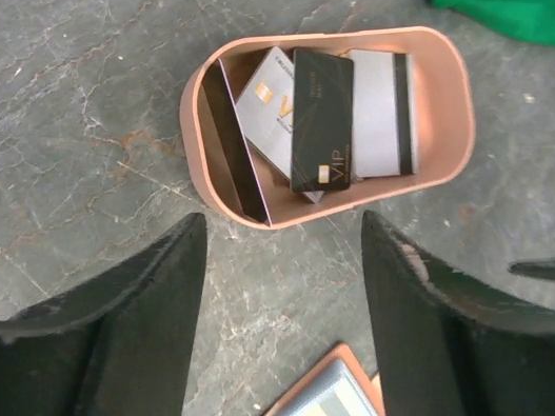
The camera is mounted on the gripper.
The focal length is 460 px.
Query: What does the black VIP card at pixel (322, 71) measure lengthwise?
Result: I'd guess 84 millimeters.
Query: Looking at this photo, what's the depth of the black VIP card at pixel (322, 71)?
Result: Depth: 281 millimeters.
